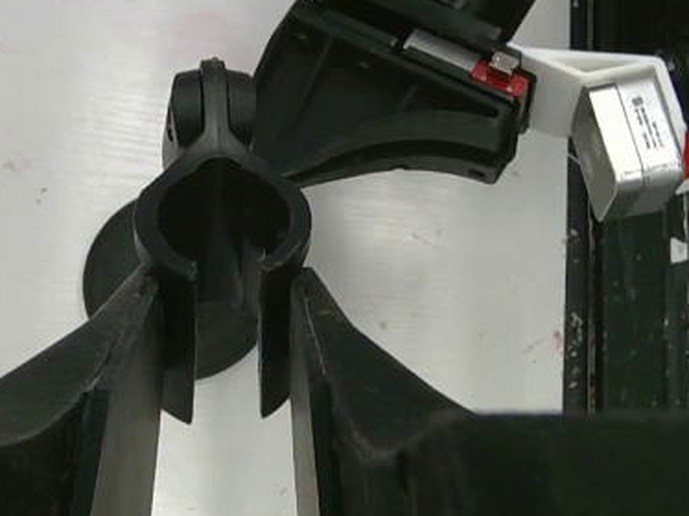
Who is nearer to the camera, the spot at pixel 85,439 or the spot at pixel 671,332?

The spot at pixel 85,439

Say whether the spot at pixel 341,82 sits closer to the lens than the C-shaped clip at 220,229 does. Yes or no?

No

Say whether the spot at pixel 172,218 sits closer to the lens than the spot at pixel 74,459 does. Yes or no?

No

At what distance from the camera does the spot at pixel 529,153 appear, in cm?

49.4 cm

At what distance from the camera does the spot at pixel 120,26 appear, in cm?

44.6 cm

